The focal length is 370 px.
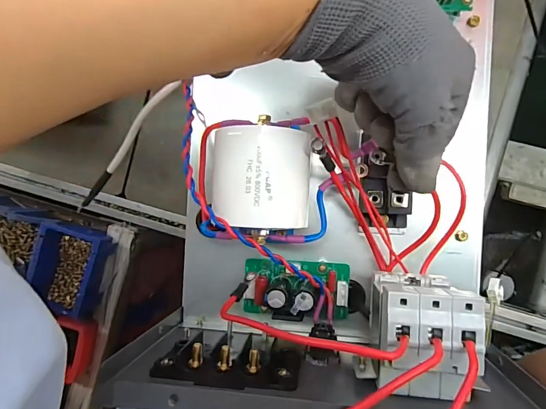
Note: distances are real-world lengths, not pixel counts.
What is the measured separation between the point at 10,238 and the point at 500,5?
92.1 cm

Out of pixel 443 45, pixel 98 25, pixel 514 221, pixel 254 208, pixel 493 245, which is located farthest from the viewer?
pixel 493 245

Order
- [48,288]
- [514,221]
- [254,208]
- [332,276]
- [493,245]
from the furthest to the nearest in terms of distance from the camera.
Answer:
[493,245], [514,221], [48,288], [332,276], [254,208]

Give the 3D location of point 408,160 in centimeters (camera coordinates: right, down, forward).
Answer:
(7.6, -2.5, 20.6)

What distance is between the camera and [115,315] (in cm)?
67.8

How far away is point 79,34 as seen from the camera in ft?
0.470

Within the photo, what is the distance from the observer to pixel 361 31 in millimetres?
163

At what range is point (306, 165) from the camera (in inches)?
11.13

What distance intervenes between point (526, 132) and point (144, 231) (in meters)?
0.905

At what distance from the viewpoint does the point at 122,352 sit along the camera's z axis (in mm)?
254

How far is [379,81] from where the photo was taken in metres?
0.177

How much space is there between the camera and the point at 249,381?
0.234m

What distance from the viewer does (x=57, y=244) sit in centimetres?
64.5

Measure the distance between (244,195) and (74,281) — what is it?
1.792 ft

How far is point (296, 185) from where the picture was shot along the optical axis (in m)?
0.277

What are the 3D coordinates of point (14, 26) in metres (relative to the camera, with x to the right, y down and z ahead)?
(-0.094, -0.065, 0.137)

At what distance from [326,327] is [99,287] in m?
0.536

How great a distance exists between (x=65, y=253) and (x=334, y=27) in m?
0.651

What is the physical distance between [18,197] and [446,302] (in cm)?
76.7

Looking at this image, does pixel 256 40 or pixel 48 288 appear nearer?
pixel 256 40

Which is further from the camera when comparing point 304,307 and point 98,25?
point 304,307

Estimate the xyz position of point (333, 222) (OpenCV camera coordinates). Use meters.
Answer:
(0.055, 0.016, 0.331)

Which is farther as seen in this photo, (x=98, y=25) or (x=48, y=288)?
(x=48, y=288)
